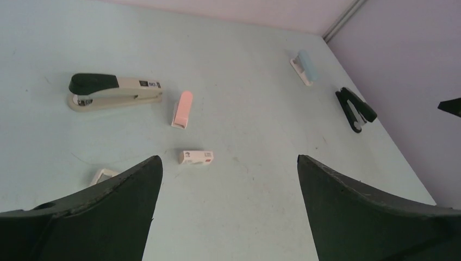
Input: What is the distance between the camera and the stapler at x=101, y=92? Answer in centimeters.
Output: About 36.8 cm.
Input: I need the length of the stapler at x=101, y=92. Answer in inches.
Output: About 5.6 in.
